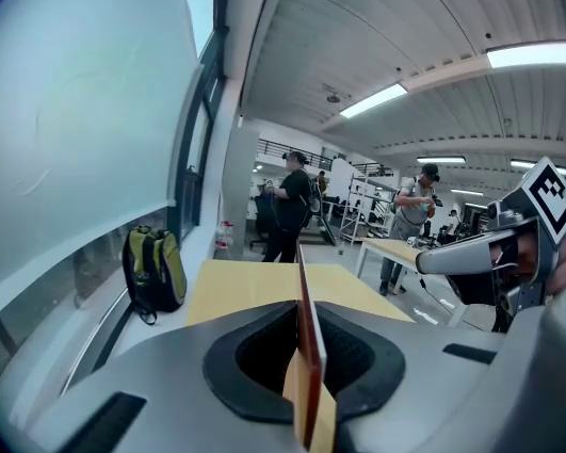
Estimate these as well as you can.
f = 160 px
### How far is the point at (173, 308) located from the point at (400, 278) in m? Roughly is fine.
2.4 metres

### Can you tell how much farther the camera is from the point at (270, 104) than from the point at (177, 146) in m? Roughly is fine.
1.8 metres

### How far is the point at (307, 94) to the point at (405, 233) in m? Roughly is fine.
2.8 metres

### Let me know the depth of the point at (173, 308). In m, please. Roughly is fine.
0.7 metres

